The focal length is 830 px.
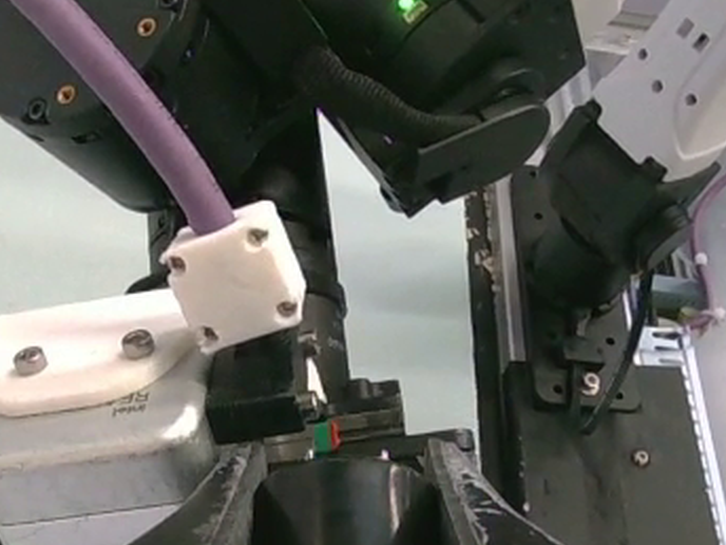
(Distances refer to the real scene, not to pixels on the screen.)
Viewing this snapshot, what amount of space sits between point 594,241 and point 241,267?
35.9 centimetres

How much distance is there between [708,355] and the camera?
56.1 centimetres

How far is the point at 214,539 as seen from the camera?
10.5 cm

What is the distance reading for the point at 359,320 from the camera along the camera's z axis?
0.537 meters

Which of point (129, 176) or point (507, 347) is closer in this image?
point (129, 176)

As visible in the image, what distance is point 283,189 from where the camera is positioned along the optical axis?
24.1 centimetres

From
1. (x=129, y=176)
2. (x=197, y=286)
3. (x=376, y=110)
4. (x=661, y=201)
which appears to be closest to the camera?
(x=197, y=286)

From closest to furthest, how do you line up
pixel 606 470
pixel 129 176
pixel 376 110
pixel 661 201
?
1. pixel 129 176
2. pixel 376 110
3. pixel 661 201
4. pixel 606 470

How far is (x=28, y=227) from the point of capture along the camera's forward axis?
53.7 cm

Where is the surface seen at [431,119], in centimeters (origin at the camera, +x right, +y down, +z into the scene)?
(1.9, -4.2, 23.5)

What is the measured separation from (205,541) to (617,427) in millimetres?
451

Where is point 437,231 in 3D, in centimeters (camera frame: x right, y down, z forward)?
(5.3, -2.8, 59.4)

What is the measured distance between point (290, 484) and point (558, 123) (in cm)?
58.2

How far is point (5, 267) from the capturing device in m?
0.516

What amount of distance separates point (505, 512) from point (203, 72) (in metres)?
0.128

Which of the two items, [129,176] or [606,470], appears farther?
[606,470]

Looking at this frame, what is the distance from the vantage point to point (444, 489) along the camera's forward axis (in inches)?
5.08

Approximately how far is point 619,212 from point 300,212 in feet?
0.877

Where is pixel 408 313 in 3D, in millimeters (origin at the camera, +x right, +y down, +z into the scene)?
(30, 28, 547)

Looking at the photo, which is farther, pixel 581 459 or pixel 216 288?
pixel 581 459

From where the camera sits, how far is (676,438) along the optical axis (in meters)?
0.515

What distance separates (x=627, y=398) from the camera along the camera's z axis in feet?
1.717

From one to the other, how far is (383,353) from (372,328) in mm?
19
